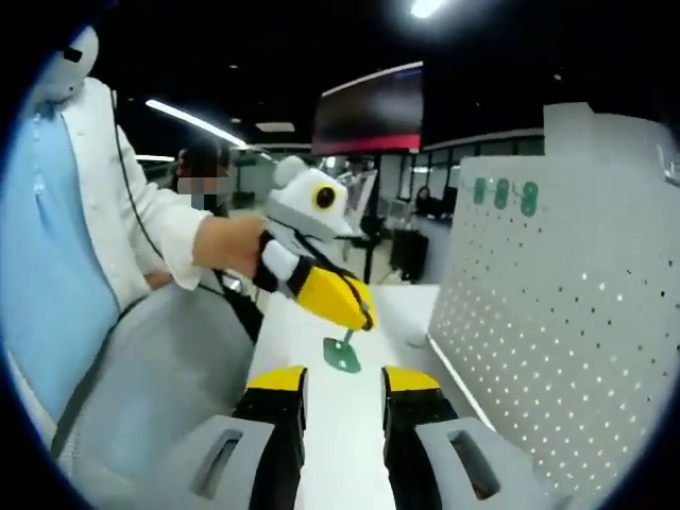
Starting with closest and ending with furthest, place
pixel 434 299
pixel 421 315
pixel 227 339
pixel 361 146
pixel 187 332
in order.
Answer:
pixel 187 332 < pixel 227 339 < pixel 421 315 < pixel 434 299 < pixel 361 146

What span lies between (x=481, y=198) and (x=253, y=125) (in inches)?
224.84

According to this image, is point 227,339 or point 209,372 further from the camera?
point 227,339

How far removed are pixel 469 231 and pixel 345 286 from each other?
0.934 feet

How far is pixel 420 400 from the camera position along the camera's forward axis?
0.070m

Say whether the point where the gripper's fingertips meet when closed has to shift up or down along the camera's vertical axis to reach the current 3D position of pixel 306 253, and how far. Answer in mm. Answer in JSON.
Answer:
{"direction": "up", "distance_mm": 63}

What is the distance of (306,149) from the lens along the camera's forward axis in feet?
18.356

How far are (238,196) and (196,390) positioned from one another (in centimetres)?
631.1

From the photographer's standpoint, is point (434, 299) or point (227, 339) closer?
point (227, 339)

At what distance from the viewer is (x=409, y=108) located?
1.876 feet

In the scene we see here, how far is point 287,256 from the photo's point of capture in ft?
0.527

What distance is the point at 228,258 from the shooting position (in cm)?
24.1

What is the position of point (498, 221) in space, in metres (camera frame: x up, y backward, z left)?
(0.059, -0.260, -0.219)

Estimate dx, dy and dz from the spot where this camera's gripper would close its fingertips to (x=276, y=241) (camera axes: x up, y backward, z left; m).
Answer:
(0.072, -0.045, 0.064)

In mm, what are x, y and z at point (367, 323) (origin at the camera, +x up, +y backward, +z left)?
(-37, -132, -14)

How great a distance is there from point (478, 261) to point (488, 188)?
0.378 ft

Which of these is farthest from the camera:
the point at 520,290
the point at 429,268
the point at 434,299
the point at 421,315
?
the point at 429,268

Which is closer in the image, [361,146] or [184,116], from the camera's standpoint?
[361,146]

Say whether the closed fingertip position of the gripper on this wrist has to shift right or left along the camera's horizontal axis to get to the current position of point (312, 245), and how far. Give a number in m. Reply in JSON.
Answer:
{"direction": "left", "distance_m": 0.041}

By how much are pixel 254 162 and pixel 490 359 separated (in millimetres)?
6408

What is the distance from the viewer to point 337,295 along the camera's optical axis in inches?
5.39

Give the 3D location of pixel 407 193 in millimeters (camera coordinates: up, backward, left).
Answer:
(1636, -5007, -1503)

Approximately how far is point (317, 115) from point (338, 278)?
1.047m

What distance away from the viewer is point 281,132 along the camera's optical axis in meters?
4.991

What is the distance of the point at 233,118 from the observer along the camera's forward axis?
3683 millimetres

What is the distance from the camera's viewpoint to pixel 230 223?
0.239 m

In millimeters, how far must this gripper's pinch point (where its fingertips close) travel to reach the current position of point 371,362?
283
